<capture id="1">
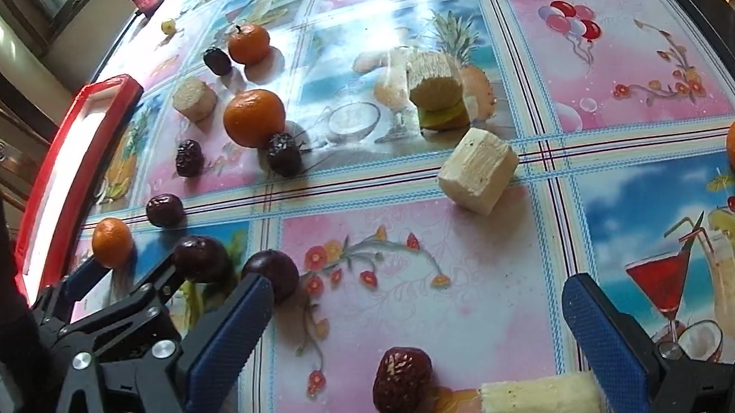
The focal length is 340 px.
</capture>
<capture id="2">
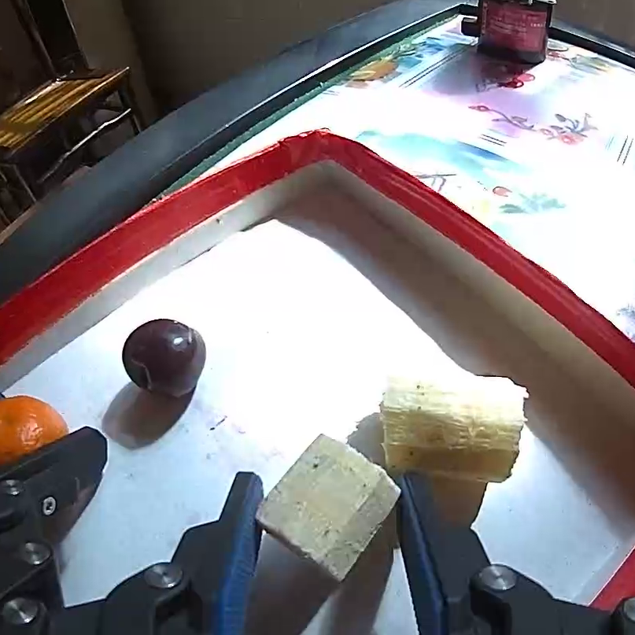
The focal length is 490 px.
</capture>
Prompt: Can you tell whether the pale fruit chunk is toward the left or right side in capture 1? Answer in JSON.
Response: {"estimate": "right"}

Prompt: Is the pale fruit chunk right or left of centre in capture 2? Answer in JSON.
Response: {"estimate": "right"}

